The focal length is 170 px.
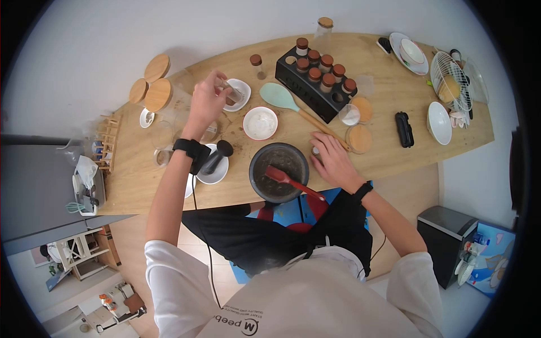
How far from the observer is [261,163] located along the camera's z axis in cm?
41.7

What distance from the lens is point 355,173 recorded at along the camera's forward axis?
0.419 meters

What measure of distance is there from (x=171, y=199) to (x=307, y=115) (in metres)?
0.386

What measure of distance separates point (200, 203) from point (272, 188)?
0.228 m

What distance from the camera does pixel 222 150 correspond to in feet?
1.386

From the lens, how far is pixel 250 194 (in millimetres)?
493

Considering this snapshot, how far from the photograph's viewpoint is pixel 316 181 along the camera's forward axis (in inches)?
17.71

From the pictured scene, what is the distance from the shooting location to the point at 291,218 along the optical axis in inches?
39.74

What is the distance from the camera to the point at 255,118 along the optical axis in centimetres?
46.4

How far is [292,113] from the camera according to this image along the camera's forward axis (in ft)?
1.519

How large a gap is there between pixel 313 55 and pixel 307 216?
856mm

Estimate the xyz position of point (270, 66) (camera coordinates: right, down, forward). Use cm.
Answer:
(0.4, -31.9, 47.2)

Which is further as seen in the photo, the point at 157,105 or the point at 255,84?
the point at 255,84

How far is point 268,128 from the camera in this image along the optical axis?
18.54 inches

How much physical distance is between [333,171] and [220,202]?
32.6cm

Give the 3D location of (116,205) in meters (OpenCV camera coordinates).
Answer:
(-0.719, 0.171, 0.559)

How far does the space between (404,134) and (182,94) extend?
2.422ft

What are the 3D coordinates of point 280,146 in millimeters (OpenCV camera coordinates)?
(23, -51, 384)

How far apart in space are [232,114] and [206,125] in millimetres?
188
